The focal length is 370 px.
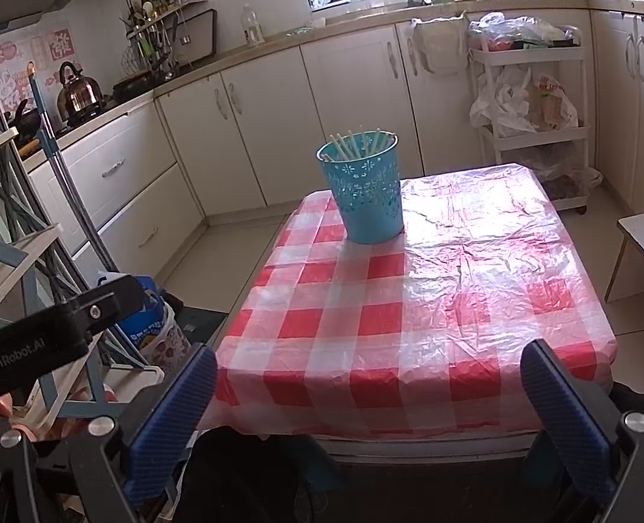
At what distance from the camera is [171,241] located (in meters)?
1.659

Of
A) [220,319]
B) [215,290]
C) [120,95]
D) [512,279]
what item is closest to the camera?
[512,279]

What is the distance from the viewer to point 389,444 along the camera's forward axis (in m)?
0.741

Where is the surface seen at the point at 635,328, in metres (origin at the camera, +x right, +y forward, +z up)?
(0.812, 0.717, -0.194)

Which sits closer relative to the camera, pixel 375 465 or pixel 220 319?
pixel 375 465

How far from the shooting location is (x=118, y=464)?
7.3 cm

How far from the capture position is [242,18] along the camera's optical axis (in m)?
1.660

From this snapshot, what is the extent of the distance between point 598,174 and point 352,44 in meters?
1.019

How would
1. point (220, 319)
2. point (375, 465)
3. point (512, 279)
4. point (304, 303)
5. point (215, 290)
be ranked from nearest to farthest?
point (512, 279) → point (304, 303) → point (375, 465) → point (220, 319) → point (215, 290)

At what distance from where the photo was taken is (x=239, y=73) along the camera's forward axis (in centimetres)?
138.8

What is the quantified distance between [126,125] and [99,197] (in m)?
0.352

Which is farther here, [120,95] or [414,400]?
[120,95]

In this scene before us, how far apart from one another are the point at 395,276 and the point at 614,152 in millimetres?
1111

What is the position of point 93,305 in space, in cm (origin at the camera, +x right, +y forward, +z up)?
(-9.9, 13.8, -2.0)

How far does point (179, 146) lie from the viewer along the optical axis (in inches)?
65.78

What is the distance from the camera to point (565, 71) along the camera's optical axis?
3.289 feet

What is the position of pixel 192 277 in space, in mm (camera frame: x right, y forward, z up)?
(-570, 1581, -75)

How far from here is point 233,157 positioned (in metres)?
1.647

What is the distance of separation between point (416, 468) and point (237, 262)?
3.741 ft

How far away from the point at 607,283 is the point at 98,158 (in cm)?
181.5

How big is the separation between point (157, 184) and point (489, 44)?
4.779 feet

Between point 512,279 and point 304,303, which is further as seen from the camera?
point 304,303

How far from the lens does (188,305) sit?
4.689 feet
